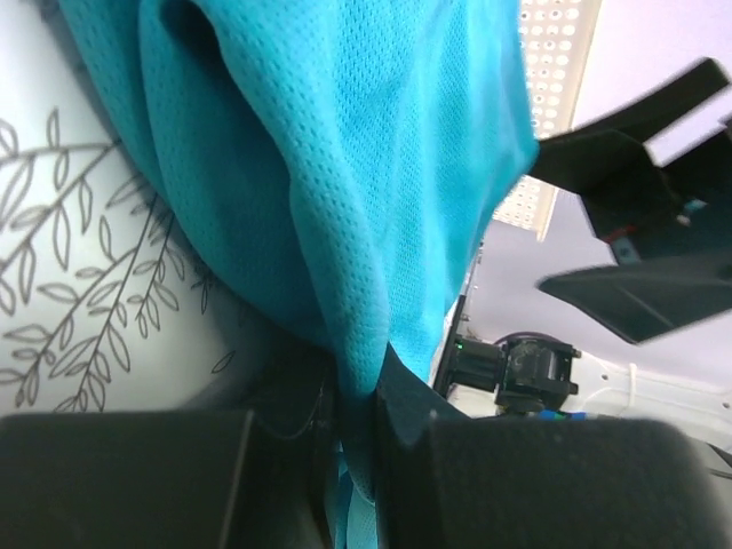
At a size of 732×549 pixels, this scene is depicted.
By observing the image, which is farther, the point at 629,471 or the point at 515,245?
the point at 515,245

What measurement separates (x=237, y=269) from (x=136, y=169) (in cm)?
3.0

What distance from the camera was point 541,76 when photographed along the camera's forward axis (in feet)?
1.312

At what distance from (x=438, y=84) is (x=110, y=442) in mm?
151

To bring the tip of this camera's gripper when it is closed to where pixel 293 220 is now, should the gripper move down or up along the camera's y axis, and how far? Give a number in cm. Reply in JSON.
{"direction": "up", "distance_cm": 3.0}

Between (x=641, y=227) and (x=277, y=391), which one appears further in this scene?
(x=641, y=227)

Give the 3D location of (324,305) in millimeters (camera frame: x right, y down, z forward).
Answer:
(-7, 6, 100)

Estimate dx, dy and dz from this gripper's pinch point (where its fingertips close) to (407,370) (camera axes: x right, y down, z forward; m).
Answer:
(0.013, 0.002, -0.049)

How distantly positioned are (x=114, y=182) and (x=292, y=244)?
0.041 metres

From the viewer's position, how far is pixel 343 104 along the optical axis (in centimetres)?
10.4

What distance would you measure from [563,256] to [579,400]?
0.334 metres

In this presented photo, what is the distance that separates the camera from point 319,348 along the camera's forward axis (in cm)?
11.5

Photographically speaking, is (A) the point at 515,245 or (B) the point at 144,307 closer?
(B) the point at 144,307

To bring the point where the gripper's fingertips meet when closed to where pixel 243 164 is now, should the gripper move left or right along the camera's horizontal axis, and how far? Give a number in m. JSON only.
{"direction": "left", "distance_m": 0.020}

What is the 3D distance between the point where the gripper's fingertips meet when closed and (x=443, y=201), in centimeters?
7.0

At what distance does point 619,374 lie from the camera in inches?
20.69

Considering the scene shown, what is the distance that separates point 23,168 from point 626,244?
1.049ft

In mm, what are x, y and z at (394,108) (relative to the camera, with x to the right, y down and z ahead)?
(10, -45, 119)

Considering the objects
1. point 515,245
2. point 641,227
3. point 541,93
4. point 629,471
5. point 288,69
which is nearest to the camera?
point 629,471

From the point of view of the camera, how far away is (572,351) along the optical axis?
0.548 meters

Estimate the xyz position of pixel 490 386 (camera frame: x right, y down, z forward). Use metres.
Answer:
(0.171, 0.138, 0.575)

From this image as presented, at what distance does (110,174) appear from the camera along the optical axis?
0.062m

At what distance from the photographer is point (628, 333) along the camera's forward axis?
10.00 inches

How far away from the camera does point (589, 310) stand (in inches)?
9.37

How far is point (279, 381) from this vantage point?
9.4cm

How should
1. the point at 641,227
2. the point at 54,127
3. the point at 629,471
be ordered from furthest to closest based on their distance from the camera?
the point at 641,227
the point at 54,127
the point at 629,471
